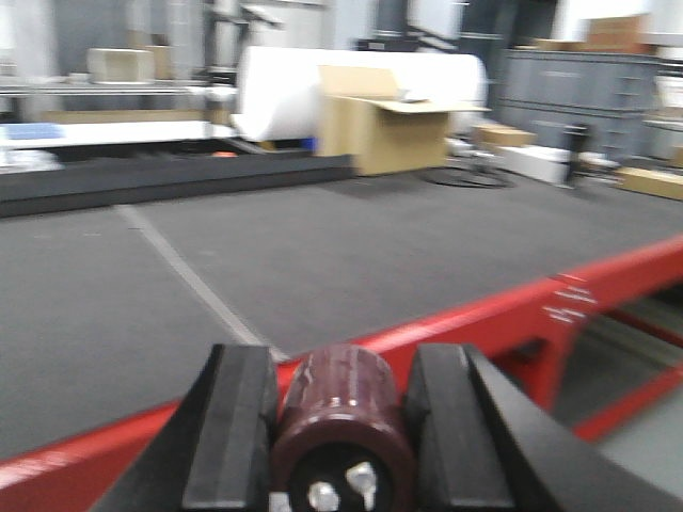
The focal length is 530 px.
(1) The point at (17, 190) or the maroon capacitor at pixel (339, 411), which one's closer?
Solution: The maroon capacitor at pixel (339, 411)
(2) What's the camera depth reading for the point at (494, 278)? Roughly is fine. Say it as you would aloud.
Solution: One hundred two centimetres
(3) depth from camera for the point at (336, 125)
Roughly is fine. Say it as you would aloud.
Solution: One hundred seventy-six centimetres
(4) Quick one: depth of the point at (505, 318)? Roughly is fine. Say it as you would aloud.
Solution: Ninety-three centimetres
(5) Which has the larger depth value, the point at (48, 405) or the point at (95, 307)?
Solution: The point at (95, 307)
